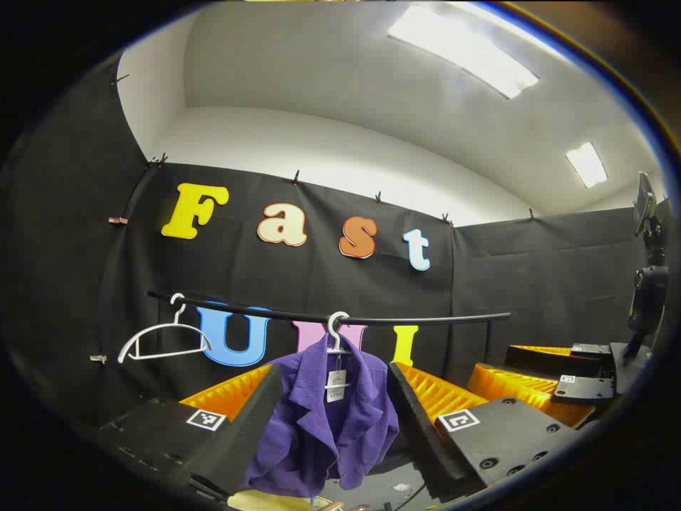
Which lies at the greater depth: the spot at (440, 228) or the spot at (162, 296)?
the spot at (440, 228)
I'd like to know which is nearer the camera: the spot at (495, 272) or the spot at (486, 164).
the spot at (495, 272)
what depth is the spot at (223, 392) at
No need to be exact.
roughly 9 centimeters
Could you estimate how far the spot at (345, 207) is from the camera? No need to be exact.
roughly 120 centimeters
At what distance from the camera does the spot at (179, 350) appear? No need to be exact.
roughly 65 centimeters
